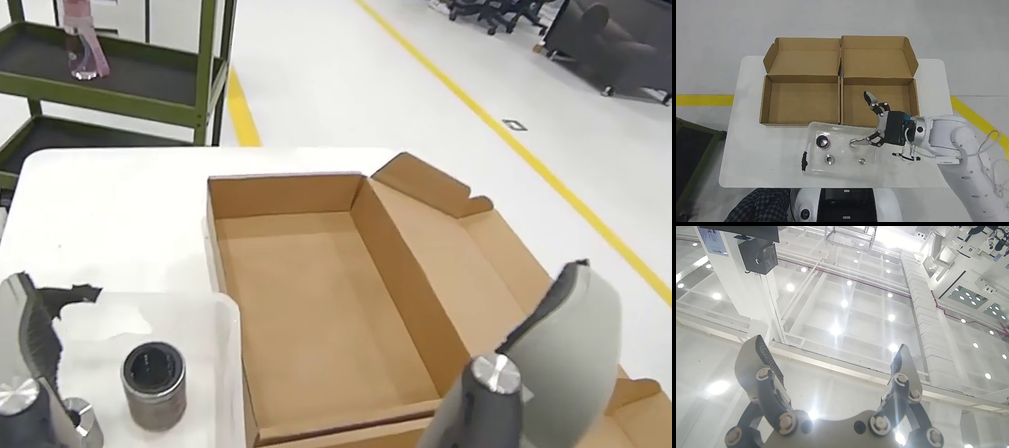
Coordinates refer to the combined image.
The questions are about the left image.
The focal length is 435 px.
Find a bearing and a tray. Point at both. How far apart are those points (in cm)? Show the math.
Bearing: pixel (153, 373), depth ≈ 36.4 cm
Tray: pixel (198, 327), depth ≈ 39.2 cm
Difference across the image ≈ 4.7 cm
Depth difference = 39.2 - 36.4 = 2.8 cm
Distance = √(difference across the image² + depth difference²) = √(4.7² + 2.8²) = 5.5 cm
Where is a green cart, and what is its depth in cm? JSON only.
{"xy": [85, 98], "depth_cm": 102.1}
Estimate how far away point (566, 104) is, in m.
2.599
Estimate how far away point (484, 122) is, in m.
2.217
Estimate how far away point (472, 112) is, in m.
2.282
